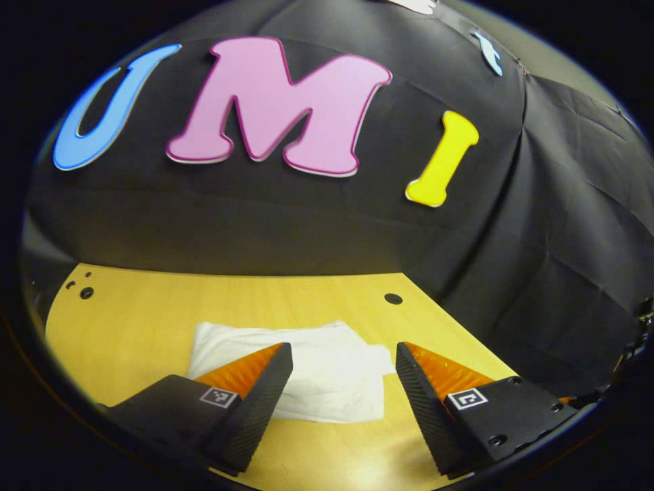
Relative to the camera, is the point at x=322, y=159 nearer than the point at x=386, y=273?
Yep.
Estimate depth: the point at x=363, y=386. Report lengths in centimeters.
28.9 cm.
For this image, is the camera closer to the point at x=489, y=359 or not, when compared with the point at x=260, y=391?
Nope.
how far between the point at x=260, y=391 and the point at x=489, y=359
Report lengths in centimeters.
61.3 cm.
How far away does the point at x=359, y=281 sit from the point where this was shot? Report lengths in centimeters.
63.3 cm.
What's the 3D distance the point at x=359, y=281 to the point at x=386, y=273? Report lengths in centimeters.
10.9 cm.
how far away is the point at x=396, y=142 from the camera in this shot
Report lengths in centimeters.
38.2 cm.
